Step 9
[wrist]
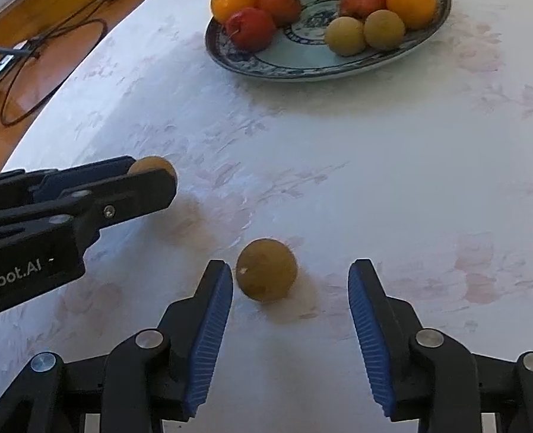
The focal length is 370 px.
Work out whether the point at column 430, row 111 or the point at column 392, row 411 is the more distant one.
The point at column 430, row 111, by depth.
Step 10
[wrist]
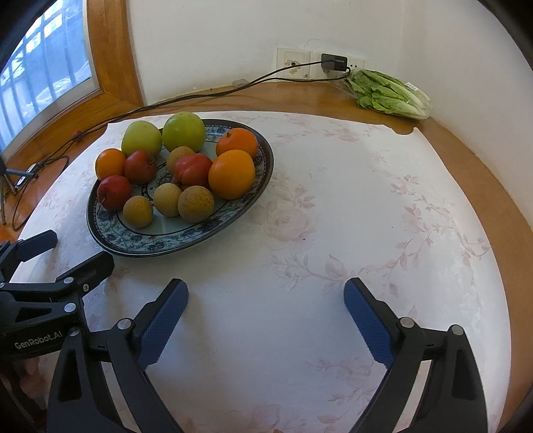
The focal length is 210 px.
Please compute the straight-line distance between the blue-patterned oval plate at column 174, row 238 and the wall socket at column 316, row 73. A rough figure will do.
That's roughly 21 in.
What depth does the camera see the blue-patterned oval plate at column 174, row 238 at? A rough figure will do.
Approximately 5 in.
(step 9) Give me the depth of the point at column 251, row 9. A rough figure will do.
Approximately 8 in.
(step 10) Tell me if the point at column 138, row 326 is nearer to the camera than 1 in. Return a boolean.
false
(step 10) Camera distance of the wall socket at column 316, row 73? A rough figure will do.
Close to 17 in.
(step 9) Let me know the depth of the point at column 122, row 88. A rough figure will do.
Somewhere near 11 in.
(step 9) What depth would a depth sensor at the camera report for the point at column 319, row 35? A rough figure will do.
The depth is 9 in.
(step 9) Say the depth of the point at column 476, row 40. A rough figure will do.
The depth is 7 in.
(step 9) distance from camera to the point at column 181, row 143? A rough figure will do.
It's roughly 8 in from the lens.
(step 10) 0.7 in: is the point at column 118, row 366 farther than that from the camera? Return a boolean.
true
